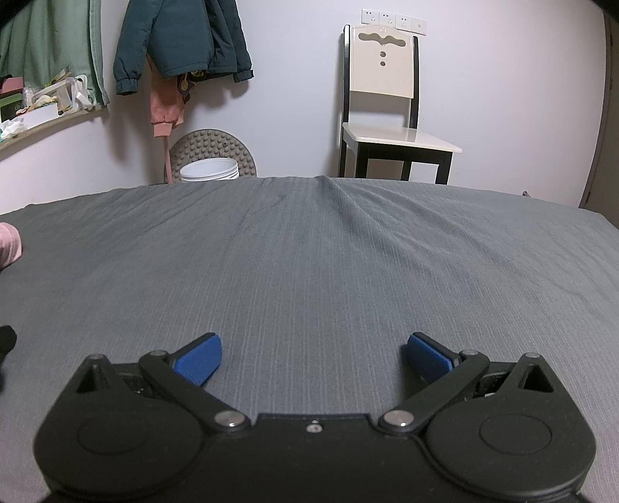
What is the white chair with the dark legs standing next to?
It is standing next to the wall, below a row of sockets.
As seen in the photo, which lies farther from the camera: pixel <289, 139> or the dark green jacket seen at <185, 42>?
pixel <289, 139>
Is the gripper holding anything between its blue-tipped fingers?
No, it's empty.
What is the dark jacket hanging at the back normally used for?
Wearing to keep warm.
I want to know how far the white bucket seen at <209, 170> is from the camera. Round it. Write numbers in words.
one hundred six centimetres
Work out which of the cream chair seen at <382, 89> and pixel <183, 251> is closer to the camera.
pixel <183, 251>
